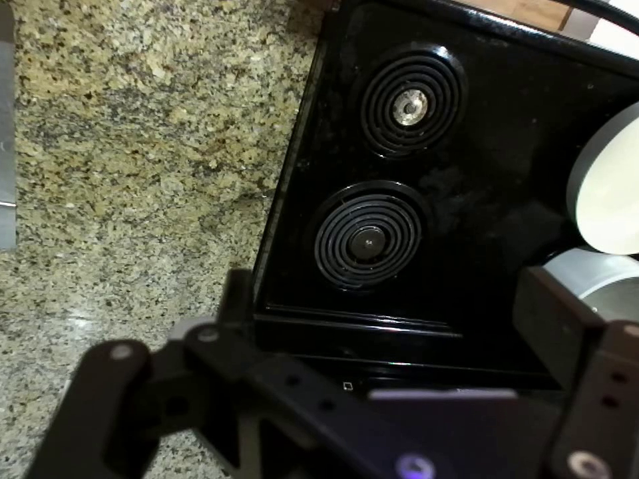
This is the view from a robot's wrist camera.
pixel <392, 211> distance from lens	0.806 m.
the black stove located at <486, 179> distance from lens	0.812 m.
pixel <51, 405> distance from lens	0.752 m.
pixel <347, 283> distance from lens	0.868 m.
pixel <430, 235> distance from lens	0.850 m.
